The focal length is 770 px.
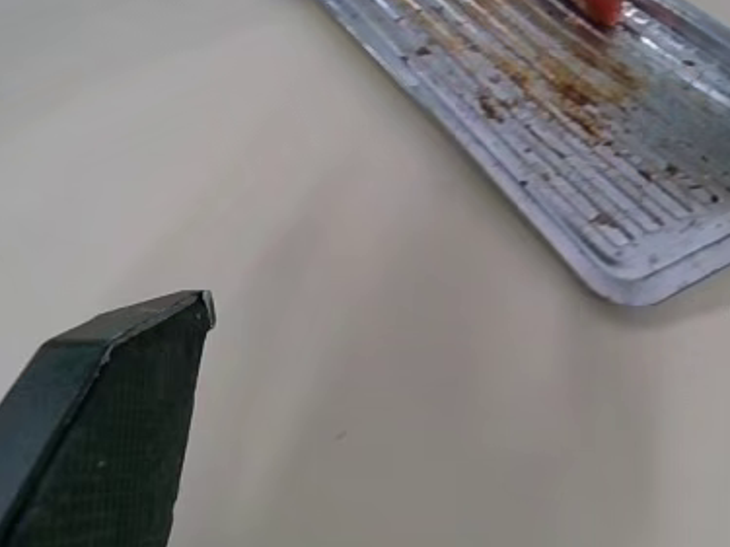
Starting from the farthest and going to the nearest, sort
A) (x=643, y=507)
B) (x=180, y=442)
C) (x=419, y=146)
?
(x=419, y=146) → (x=643, y=507) → (x=180, y=442)

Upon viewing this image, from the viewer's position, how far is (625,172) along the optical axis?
0.24 m

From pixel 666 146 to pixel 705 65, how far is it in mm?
64

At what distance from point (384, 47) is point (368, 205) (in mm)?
77

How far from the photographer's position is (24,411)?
69 millimetres

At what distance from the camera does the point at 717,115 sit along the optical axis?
0.875 feet

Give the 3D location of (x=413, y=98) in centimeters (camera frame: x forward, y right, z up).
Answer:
(25.8, 1.6, 5.9)

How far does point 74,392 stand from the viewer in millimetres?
70

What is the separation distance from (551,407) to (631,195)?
8.0 centimetres

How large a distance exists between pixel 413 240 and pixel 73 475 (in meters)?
0.16

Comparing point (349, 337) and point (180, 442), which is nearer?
point (180, 442)

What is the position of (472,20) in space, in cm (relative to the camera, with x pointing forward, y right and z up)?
(29.4, 4.1, 9.8)

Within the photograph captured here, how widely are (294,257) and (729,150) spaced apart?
15.4 cm

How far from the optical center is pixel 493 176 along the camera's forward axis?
0.765 ft

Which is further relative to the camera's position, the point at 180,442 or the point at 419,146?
the point at 419,146

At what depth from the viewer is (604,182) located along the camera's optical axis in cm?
23.5

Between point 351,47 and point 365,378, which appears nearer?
point 365,378

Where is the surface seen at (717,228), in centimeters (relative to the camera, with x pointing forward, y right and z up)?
(22.6, 10.8, 1.4)

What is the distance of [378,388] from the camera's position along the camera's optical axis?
191 mm

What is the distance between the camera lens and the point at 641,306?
207 mm

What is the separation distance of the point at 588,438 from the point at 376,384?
0.177 feet

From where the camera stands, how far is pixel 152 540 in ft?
0.27

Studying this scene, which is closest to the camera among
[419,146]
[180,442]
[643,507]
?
[180,442]
